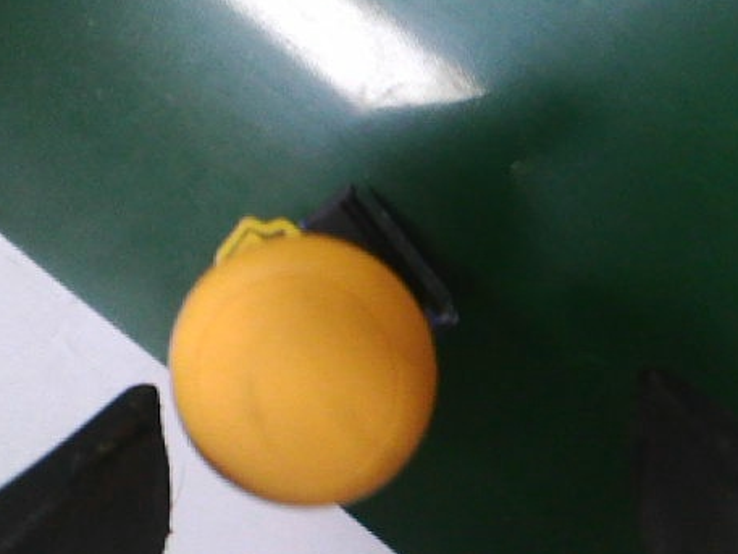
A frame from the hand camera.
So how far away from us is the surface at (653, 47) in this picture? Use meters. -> The surface at (653, 47) sits about 0.168 metres away.
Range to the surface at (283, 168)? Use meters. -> Estimated at 0.183 metres.
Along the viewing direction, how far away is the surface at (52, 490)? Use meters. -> It's 0.087 metres away.
